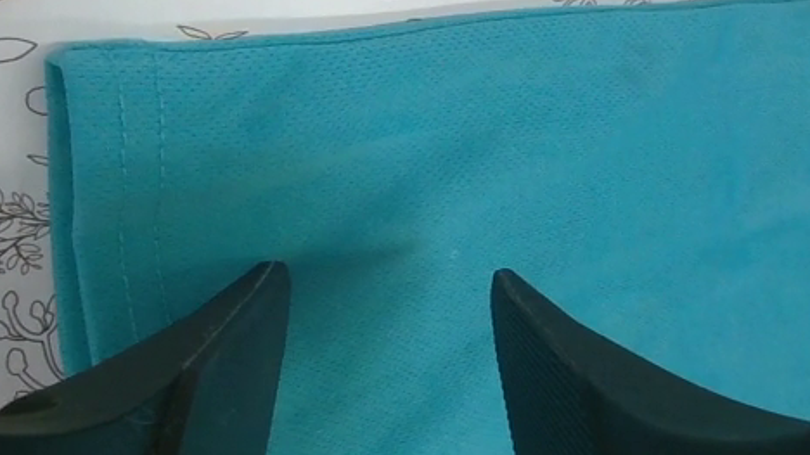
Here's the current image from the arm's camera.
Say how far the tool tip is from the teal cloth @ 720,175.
approximately 12.5 centimeters

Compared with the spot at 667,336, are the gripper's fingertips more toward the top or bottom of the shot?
top

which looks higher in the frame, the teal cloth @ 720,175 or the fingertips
the teal cloth @ 720,175

